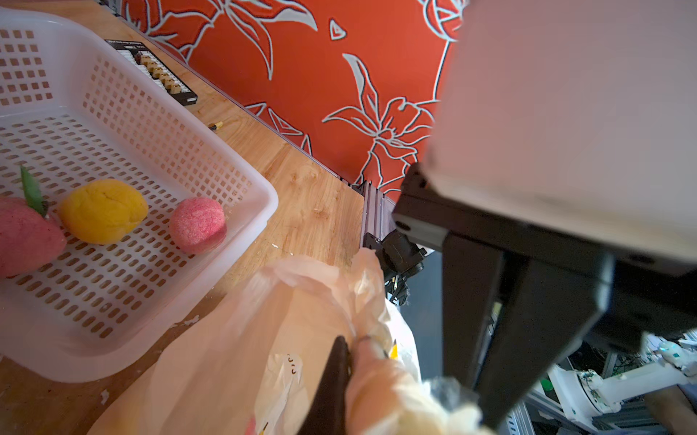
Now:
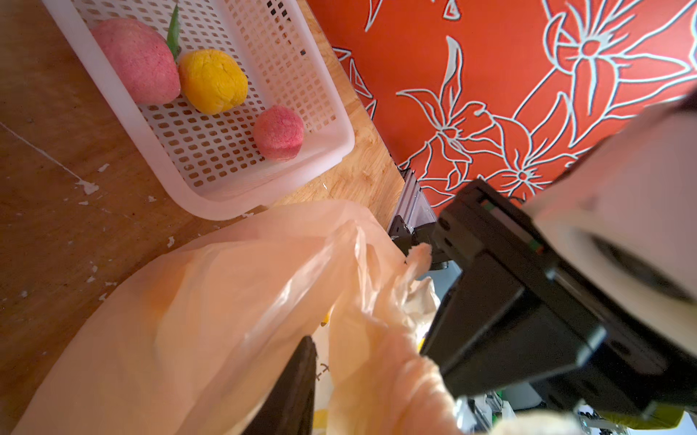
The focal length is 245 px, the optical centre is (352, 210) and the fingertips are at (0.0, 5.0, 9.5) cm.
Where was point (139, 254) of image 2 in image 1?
[67, 431]
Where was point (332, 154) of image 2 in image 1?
[258, 219]
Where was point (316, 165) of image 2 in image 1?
[241, 238]
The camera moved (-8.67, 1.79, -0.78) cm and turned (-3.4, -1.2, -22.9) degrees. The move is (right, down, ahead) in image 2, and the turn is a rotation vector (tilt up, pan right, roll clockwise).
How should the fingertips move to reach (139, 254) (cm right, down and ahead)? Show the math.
Same point in image 1: (67, 431)
Lens distortion: small
Corrected for the turn = (67, 431) rotated by (3.4, 1.2, 22.9) degrees = (32, 284)
Disparity in x = 32 - 139 = -107 px
Pixels from centre = 32 - 352 = -320 px
Depth = (focal length * move right - pixels from centre * move ahead) / disparity = (245 * (-8.67) - (-320) * (-0.78)) / (-107) = (-2124.15 - 249.6) / (-107) = -2373.75 / (-107) = 22.2 cm
Right of the camera ~ -19.4 cm
Down from the camera ~ 3.8 cm
From the fingertips = (right, down, depth) - fingertips = (-19.4, 3.8, 22.2) - (0.0, 5.0, 9.5) = (-19.4, -1.2, 12.7) cm
Between the fingers? no
